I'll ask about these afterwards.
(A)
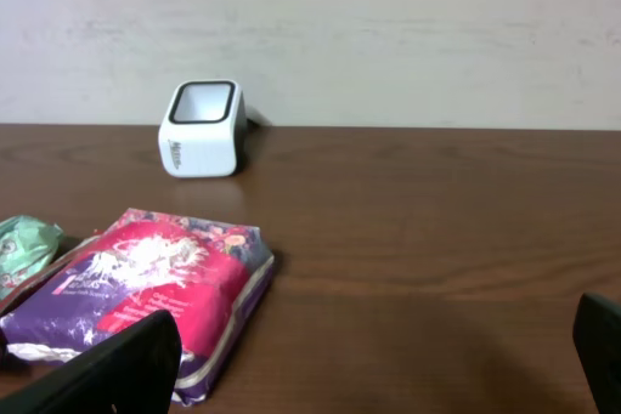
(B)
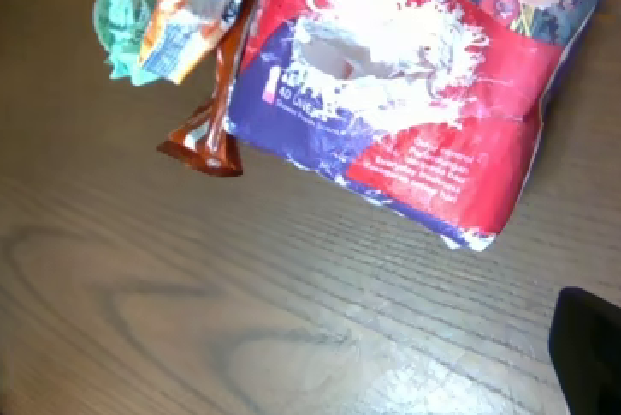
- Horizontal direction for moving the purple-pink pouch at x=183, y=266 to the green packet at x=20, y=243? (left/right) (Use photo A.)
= left
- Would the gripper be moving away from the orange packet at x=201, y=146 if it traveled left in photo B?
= no
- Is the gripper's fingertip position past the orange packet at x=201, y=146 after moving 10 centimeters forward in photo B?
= no
